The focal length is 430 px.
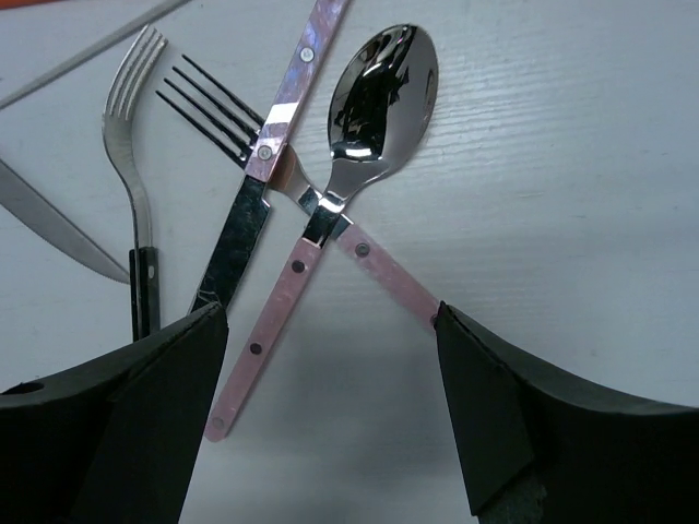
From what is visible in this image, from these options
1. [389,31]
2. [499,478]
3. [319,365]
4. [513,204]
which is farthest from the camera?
[319,365]

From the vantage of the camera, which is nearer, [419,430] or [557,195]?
[557,195]

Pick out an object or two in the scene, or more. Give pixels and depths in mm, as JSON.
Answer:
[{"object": "crossed pink-handled silver metal spoon", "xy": [377, 93], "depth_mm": 169}]

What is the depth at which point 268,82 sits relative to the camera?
7.69 inches

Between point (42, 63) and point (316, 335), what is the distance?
0.620 ft

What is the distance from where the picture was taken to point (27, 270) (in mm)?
223

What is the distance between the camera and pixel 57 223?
0.711 ft

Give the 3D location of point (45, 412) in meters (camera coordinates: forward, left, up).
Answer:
(0.061, 0.044, -0.021)

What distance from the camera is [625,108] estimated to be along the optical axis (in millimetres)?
178

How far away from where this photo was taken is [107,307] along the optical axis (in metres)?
0.220

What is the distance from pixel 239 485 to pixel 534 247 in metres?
0.190

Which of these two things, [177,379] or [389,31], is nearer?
[177,379]

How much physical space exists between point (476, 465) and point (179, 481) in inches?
2.97

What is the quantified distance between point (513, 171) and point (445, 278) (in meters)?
0.056

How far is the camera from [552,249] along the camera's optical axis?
18.9 cm

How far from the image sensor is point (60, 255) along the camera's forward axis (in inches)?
8.63

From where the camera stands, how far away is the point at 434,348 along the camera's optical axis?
0.201 m

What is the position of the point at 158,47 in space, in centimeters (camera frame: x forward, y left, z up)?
(19.9, 9.0, 10.4)
